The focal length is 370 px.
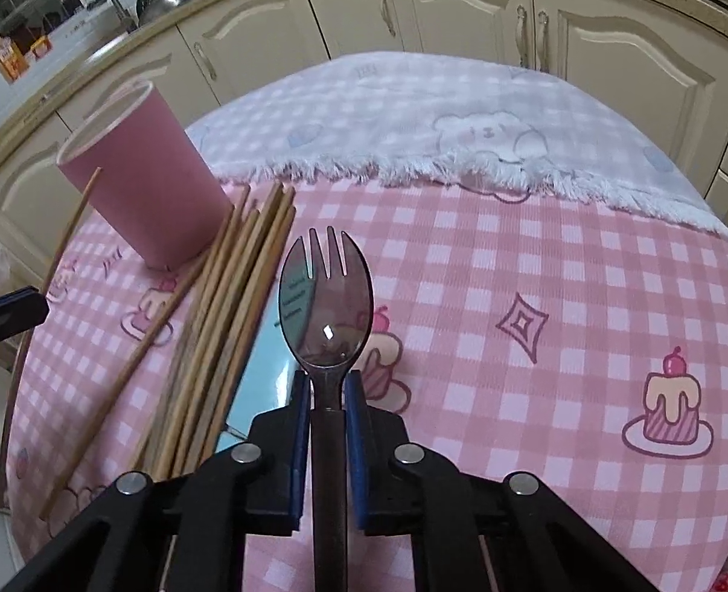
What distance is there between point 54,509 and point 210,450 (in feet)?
0.479

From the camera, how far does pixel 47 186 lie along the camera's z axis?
0.785 m

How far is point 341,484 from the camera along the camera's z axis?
0.327ft

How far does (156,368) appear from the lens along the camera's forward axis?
0.638 ft

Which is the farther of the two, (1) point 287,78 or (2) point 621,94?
(2) point 621,94

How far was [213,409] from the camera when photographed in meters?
0.168

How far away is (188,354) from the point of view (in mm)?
181

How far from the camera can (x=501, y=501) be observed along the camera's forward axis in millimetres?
65

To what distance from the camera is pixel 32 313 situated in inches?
5.34

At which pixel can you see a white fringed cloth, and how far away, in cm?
[474, 126], 23.7 cm

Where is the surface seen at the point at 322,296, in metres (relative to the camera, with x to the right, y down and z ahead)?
(-0.014, 0.000, 0.123)

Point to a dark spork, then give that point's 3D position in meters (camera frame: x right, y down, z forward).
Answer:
[326,304], at (-0.012, 0.003, 0.123)

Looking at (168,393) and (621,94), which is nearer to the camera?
(168,393)

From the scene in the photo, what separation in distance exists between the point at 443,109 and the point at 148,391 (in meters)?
0.284

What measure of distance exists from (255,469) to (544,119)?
278mm

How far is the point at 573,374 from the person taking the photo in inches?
5.65

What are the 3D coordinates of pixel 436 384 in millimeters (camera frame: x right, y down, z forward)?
(32, 38, 158)

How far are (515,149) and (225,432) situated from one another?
9.26 inches

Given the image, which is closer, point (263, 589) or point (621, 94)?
point (263, 589)
